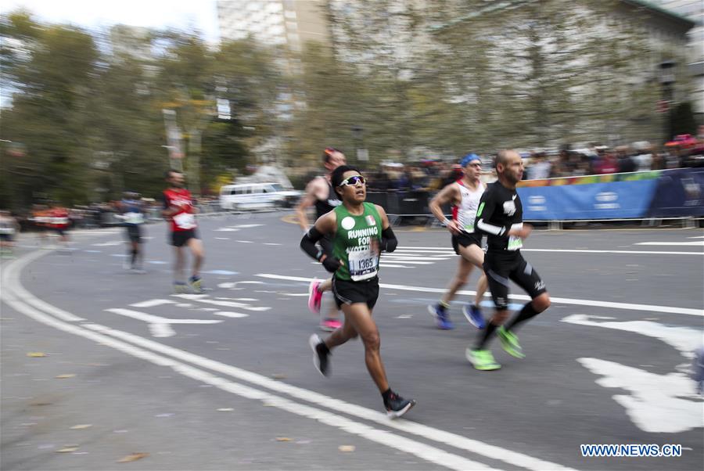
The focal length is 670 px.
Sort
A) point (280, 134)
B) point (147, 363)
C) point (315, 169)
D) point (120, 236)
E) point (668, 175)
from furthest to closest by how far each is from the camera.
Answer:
1. point (280, 134)
2. point (315, 169)
3. point (120, 236)
4. point (668, 175)
5. point (147, 363)

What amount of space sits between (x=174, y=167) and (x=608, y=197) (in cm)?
4937

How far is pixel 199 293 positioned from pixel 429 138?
1420 centimetres

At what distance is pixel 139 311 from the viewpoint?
9523 mm

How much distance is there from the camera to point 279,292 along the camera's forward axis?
10.5 m

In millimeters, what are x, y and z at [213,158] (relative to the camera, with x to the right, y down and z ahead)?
(-14498, -8091, 70812)

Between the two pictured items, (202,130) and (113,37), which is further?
(202,130)

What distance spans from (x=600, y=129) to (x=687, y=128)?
26.8 ft

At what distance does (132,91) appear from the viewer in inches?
2104

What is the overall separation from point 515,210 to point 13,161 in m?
50.3

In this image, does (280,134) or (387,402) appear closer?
(387,402)

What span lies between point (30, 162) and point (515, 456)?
5243cm

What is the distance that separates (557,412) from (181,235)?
25.4ft

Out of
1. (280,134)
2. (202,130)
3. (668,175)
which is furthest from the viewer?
(202,130)

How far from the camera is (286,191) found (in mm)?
50125

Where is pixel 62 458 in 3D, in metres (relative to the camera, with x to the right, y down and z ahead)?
(-1.85, 1.42, 4.30)

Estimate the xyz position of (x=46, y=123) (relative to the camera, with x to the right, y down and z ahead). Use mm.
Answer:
(-22535, -8281, 49750)

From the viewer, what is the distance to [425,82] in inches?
932

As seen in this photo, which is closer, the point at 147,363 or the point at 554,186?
the point at 147,363

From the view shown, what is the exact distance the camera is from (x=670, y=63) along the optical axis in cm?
1955

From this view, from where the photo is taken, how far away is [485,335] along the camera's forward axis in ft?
18.4

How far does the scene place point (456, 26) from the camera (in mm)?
22844

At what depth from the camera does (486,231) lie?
539 cm
